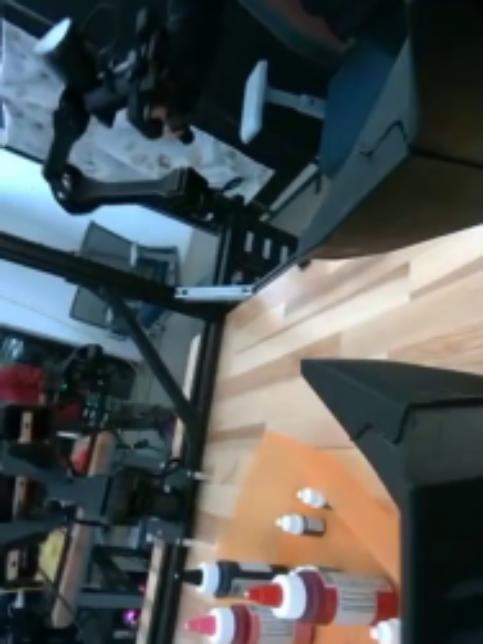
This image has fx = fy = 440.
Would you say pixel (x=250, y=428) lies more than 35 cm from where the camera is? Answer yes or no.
Yes.

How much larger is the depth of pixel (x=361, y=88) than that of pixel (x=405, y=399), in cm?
Around 121.3 cm.

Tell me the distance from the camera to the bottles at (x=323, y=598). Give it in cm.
Around 29.3 cm.

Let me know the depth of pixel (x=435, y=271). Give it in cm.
Around 39.5 cm.

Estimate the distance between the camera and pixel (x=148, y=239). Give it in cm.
Around 397.4 cm.

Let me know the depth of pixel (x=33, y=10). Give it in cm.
Around 210.2 cm.

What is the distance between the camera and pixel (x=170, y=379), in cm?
Around 79.5 cm.

